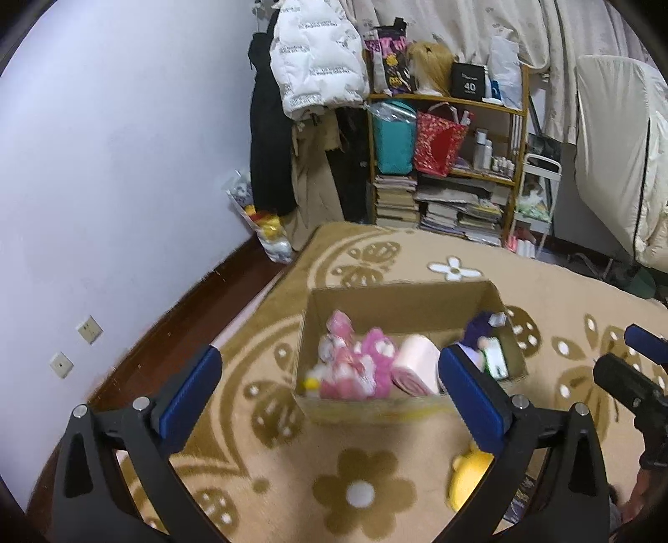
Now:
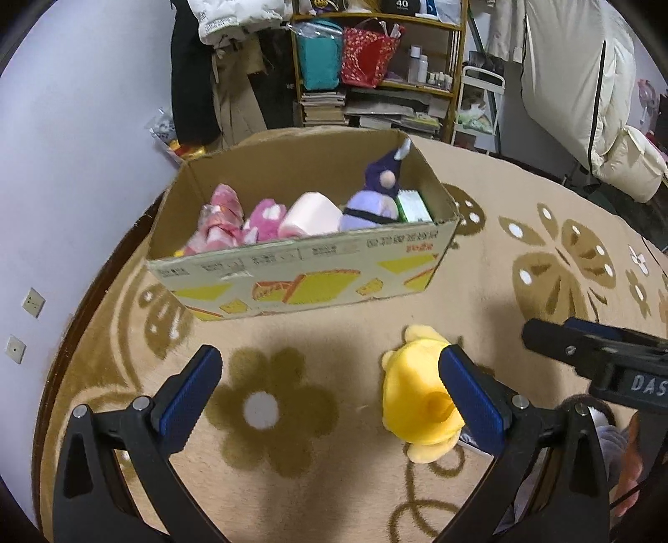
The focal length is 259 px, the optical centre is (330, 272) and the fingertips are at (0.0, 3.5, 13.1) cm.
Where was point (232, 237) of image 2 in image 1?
[355, 370]
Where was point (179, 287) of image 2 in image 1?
[316, 411]
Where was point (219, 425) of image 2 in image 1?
[325, 502]
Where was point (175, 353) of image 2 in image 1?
[287, 447]
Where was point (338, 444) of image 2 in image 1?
[413, 517]
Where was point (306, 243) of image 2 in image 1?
[427, 398]
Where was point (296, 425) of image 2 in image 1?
[385, 504]
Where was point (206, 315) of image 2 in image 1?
[323, 423]
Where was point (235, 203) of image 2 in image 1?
[351, 331]
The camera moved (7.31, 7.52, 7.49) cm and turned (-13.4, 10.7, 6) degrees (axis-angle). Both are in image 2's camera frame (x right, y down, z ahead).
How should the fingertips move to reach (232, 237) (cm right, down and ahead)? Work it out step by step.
Same point in image 1: (355, 370)
Lens distortion: too large to triangulate
Estimated depth ≈ 22.3 cm
Right of the camera ≈ -9.0 cm
Down from the camera ≈ -3.2 cm
From the fingertips = (right, down, depth) − fingertips = (-9.0, -3.2, 22.3) − (0.0, 3.5, 13.1) = (-9.0, -6.7, 9.2) cm
Would the fingertips close on that exact spot? no
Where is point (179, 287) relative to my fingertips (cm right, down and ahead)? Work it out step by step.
Same point in image 1: (316, 411)
Lens distortion: too large to triangulate
Estimated depth ≈ 18.5 cm
Right of the camera ≈ -12.3 cm
Down from the camera ≈ 1.2 cm
From the fingertips = (right, down, depth) − fingertips = (-12.3, 1.2, 18.5) − (0.0, 3.5, 13.1) = (-12.3, -2.3, 5.4) cm
Would the fingertips close on that exact spot? no
